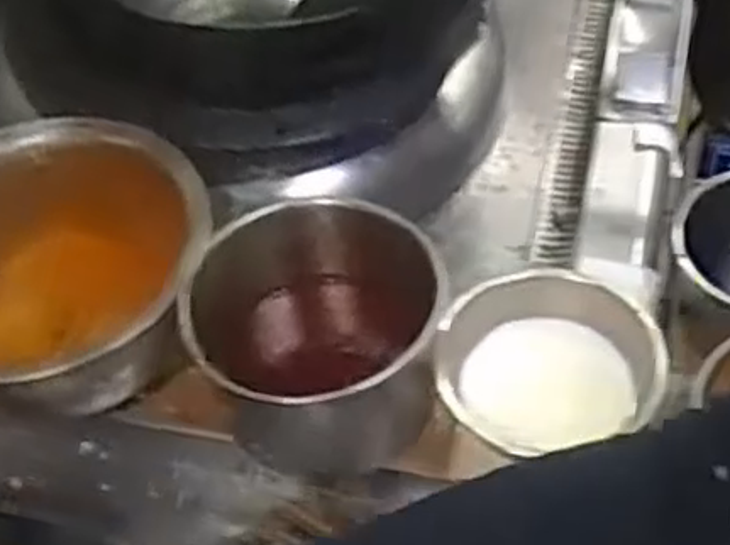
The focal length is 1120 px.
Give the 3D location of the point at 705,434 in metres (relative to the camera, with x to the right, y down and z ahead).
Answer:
(0.129, 0.061, 0.418)

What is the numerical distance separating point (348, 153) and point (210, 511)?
355 mm

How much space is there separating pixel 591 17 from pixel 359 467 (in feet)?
2.189

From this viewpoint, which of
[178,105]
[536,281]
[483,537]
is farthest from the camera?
[178,105]

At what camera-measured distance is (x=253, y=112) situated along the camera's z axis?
1.010 metres

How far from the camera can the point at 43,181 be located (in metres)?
0.932

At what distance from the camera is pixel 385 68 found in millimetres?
1021

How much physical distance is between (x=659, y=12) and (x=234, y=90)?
0.483 metres

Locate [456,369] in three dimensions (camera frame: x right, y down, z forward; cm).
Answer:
(7.2, 7.7, 88.1)

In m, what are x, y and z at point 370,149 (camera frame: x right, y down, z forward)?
(0.005, -0.117, 1.073)

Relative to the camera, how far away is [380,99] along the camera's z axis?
1035 mm

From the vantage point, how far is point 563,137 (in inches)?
45.15

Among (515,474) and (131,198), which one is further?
(131,198)

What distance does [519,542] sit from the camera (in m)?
0.424

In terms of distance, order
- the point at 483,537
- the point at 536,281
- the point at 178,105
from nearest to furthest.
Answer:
the point at 483,537 < the point at 536,281 < the point at 178,105

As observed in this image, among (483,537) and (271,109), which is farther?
(271,109)

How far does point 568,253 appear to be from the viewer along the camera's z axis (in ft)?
3.582

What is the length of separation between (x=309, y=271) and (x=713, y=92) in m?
0.872

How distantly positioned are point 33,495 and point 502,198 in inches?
20.71

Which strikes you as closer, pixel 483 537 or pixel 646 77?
pixel 483 537

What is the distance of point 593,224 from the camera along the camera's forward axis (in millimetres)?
1144

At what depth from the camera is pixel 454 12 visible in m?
1.021

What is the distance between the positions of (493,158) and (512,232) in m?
0.084
